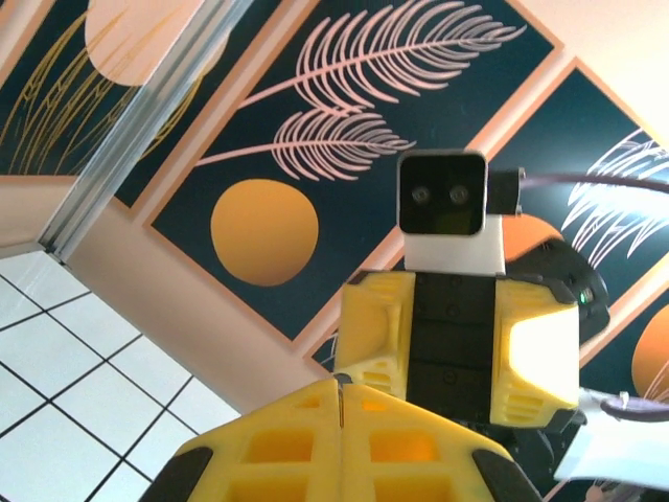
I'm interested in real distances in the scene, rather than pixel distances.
The distance from pixel (123, 460) to pixel (120, 224) is 39 cm.
Of the pair pixel (188, 477) and pixel (52, 196), the one farther out is pixel (52, 196).
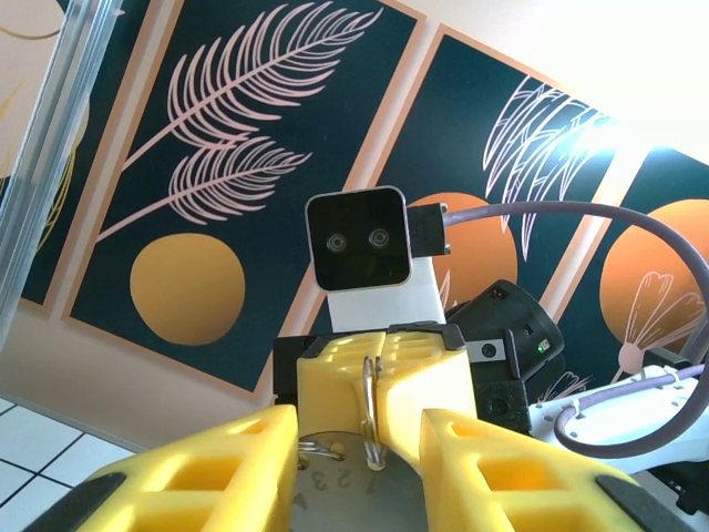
The distance from pixel (339, 396) to pixel (623, 49) is 74 cm.
Of the pair pixel (339, 396) and pixel (595, 89), the one farther out is pixel (595, 89).
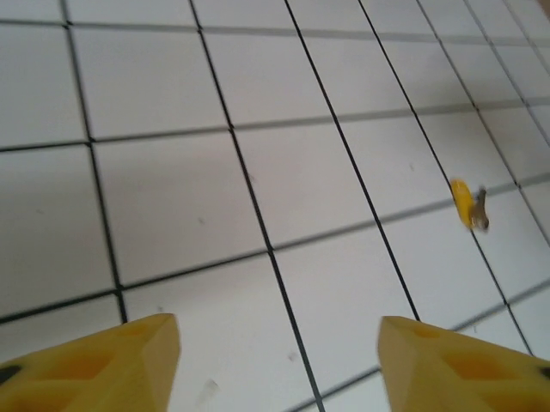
The distance from pixel (244, 292) to pixel (357, 33) is 30 cm.
Of the pair pixel (357, 33) and pixel (219, 302), the one farther out is pixel (357, 33).
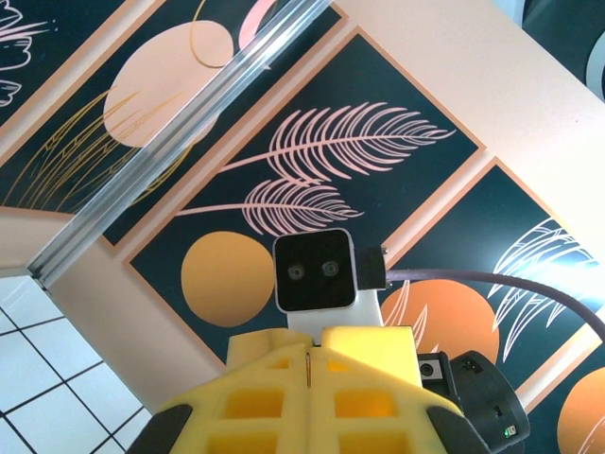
The distance from pixel (16, 238) to pixel (261, 400) is 69 cm.
Of the pair pixel (261, 400) and pixel (154, 86), the one farther out is pixel (154, 86).
